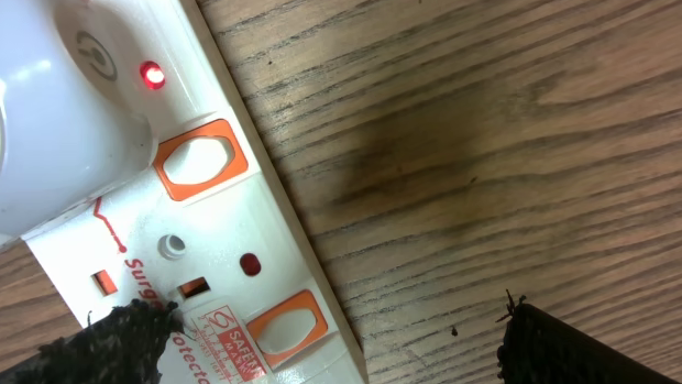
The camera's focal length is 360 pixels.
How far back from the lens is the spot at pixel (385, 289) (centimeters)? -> About 12.8 centimeters from the camera.
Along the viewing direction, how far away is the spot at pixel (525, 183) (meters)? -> It's 0.121 meters away.
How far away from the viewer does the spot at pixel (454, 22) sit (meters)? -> Estimated at 0.109 meters.
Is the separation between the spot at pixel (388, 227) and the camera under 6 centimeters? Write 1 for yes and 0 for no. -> 0
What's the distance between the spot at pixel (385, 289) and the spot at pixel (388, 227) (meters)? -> About 0.024 meters apart.
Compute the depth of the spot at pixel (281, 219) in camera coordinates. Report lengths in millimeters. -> I'd say 101 millimeters.
